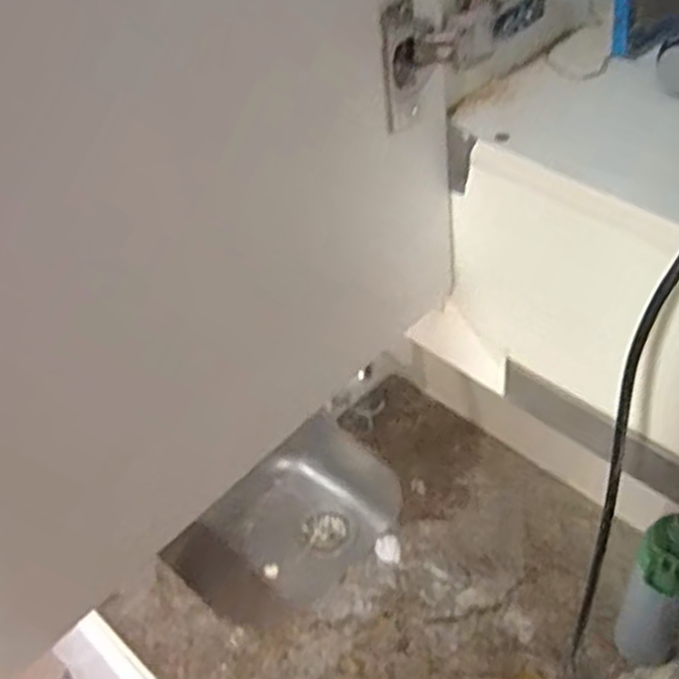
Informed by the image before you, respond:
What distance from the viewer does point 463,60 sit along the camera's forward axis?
1.375 feet

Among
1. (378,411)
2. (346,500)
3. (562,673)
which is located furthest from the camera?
(346,500)

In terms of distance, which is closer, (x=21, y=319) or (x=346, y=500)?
(x=21, y=319)

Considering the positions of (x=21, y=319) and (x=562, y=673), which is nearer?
(x=21, y=319)

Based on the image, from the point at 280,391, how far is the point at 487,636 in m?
0.743

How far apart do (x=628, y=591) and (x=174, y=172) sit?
34.92 inches

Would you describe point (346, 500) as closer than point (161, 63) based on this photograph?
No

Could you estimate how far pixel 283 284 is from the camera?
0.415 m

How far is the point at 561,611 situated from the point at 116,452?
0.840 meters

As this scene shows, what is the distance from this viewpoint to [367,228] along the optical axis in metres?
0.427

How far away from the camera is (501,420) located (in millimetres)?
1237

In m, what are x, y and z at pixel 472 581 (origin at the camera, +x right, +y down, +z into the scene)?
(0.195, 0.352, 1.088)

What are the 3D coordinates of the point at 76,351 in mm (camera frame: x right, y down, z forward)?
(-116, 6, 362)

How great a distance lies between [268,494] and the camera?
1501mm

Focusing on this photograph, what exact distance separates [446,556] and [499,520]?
0.332ft

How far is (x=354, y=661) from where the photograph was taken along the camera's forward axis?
3.400ft

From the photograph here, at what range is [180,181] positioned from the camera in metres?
0.366

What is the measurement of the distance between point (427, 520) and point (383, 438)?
17.9 cm

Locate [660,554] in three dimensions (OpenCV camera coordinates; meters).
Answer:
(0.349, 0.234, 0.792)

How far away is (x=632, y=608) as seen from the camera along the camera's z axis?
97.5cm

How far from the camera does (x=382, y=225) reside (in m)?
0.431

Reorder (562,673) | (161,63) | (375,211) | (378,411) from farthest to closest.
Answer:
(378,411) → (562,673) → (375,211) → (161,63)

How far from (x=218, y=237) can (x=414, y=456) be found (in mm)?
925
